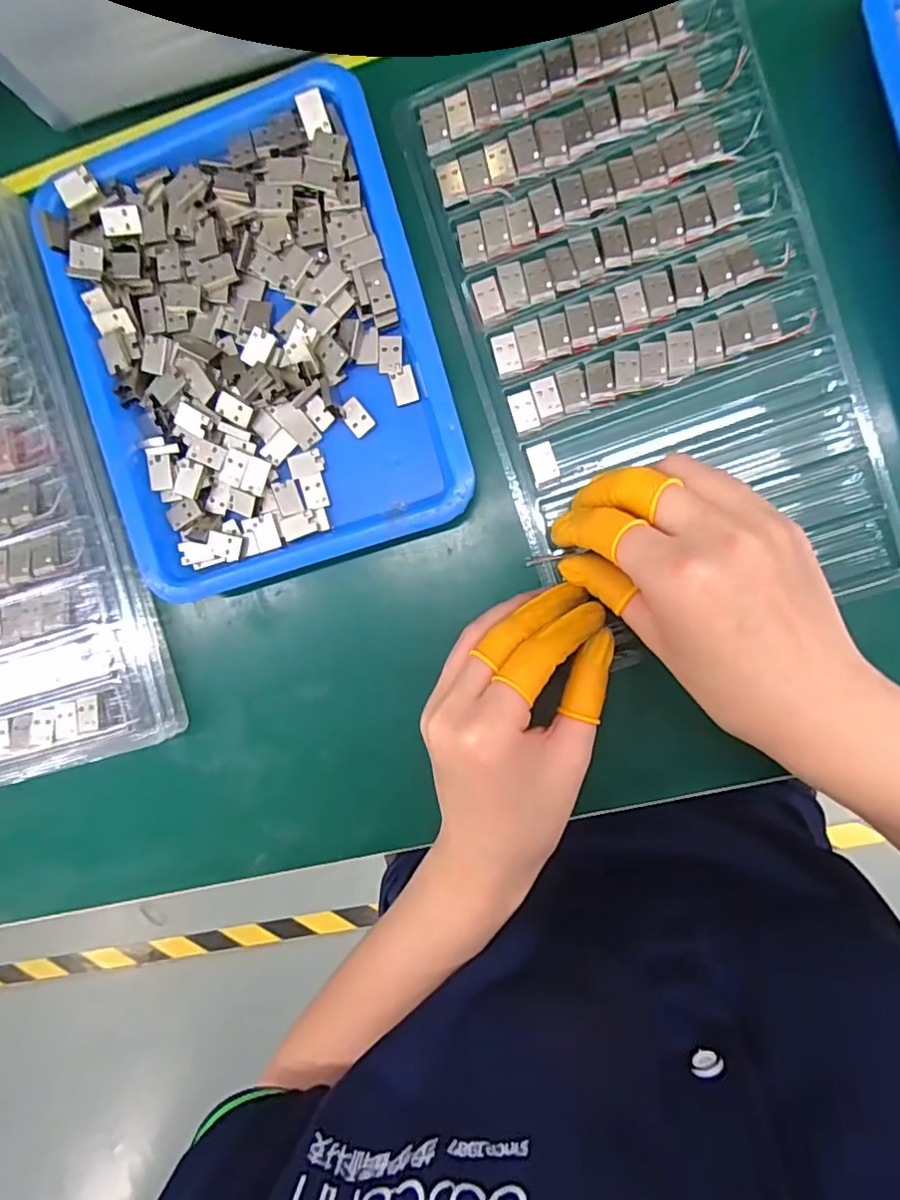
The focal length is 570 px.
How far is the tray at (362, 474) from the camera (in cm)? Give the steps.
Edges: (184, 119), (322, 564)
True size ≈ 23.0 cm
Apparent size = √((322 − 184)² + (564 − 119)²) = 466 px
Depth = focal length × true size / apparent size = 570 × 23.0 / 466 = 28.1 cm
